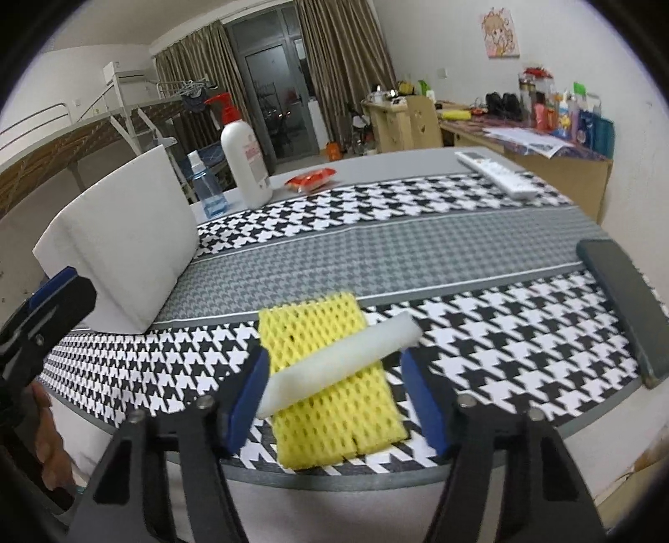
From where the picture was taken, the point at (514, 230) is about 21.4cm away.
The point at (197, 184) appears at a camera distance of 37.7cm.
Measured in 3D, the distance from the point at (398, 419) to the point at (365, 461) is 2.9cm.
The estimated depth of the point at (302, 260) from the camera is 24.9cm.
